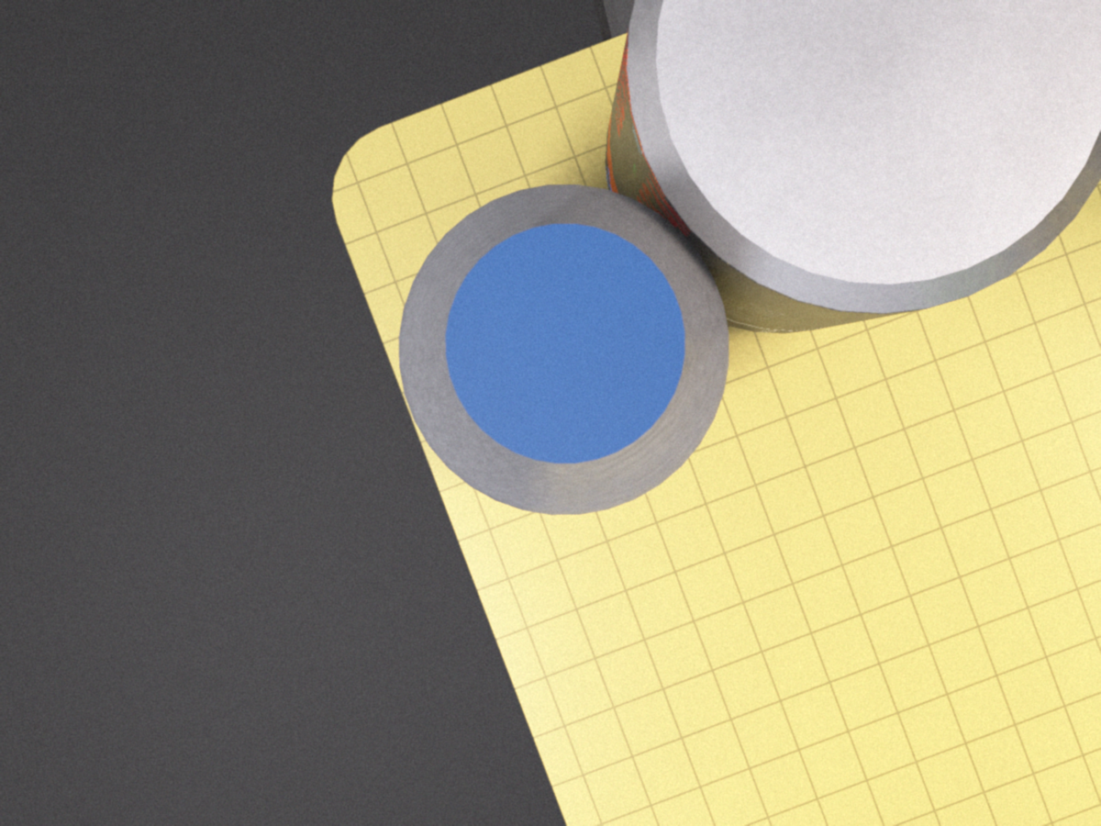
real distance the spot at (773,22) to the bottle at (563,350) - 6 cm
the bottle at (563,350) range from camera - 19 cm
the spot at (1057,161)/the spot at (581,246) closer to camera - the spot at (581,246)
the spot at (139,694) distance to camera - 116 cm
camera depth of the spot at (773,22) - 22 cm
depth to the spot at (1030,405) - 33 cm
